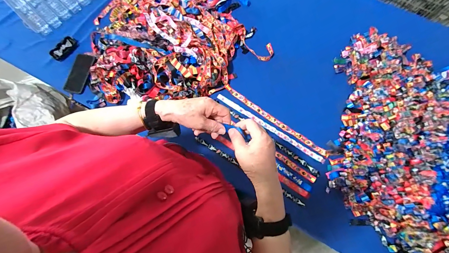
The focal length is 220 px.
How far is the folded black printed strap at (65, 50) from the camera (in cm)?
87.6
